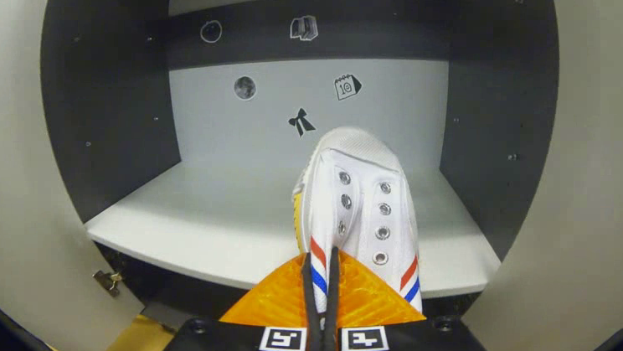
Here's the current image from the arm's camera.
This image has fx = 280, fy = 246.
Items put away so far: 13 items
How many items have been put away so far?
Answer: So far, 13 items have been put away.
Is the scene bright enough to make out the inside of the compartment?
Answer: Yes, it's well lit
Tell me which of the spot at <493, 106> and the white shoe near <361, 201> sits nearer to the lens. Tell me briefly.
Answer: The white shoe near <361, 201>, I think.
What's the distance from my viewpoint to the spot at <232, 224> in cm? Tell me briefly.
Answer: That's 31.4 centimetres.
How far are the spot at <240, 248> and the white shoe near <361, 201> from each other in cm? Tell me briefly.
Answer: 16.4 centimetres or so.
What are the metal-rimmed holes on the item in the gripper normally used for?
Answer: Threading laces
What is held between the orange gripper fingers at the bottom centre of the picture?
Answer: A white shoe
